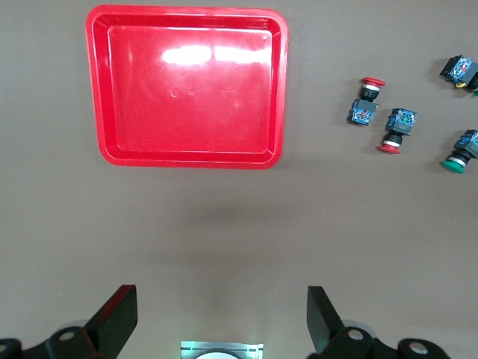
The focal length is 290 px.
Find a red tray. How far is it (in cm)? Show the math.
Pixel: (188, 80)
Edge pixels: (92, 84), (284, 89)
Apparent size = √((284 - 92)² + (89 - 84)²) = 192 px
Physical size ≈ 32.7 cm
Depth = focal length · physical size / apparent size = 290 · 32.7 / 192 = 49.4 cm
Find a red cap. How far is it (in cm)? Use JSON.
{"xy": [372, 81], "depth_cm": 48.8}
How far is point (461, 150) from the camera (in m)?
0.533
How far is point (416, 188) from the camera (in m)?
0.569
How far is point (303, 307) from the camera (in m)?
0.643
